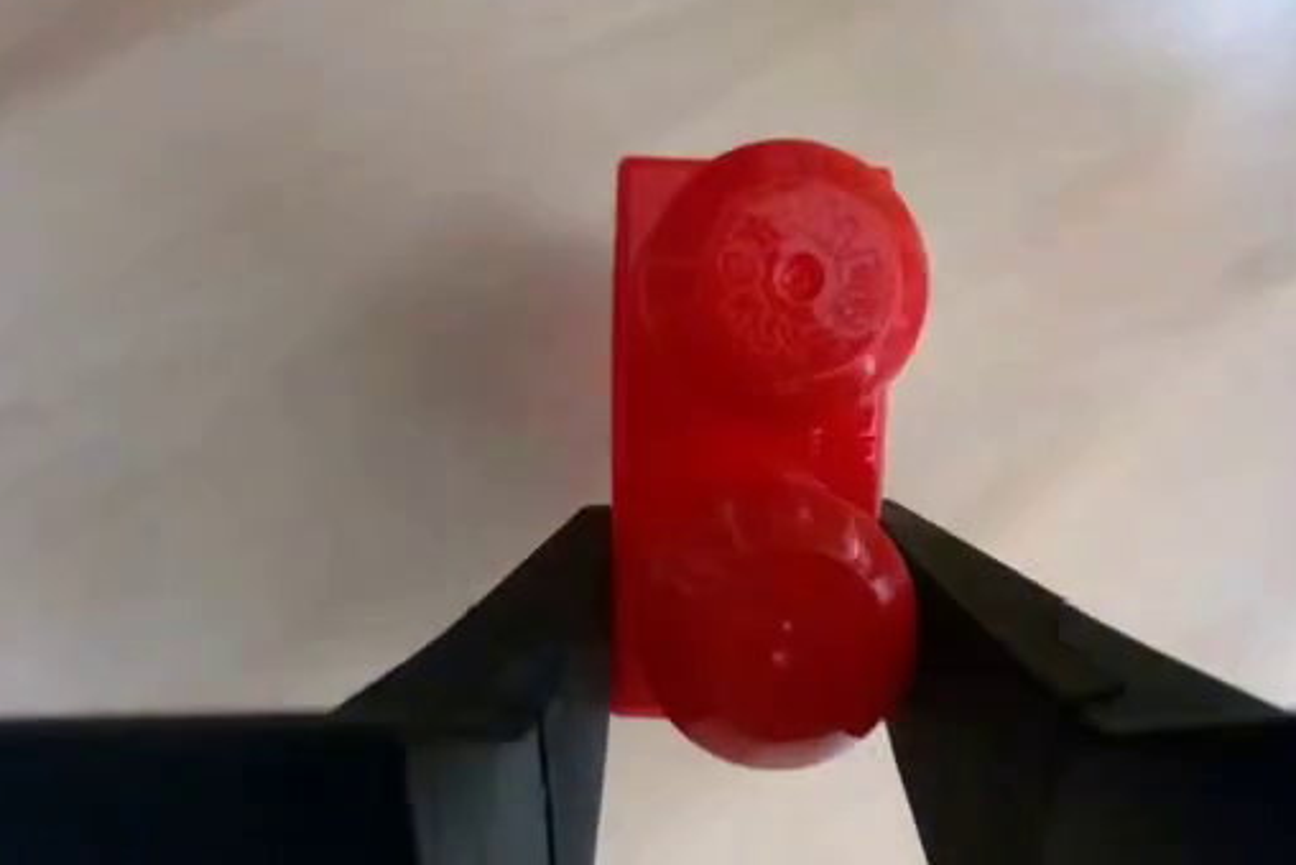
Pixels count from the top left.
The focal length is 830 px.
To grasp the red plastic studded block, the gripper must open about 2.7 cm.
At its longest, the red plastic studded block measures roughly 5.8 cm.
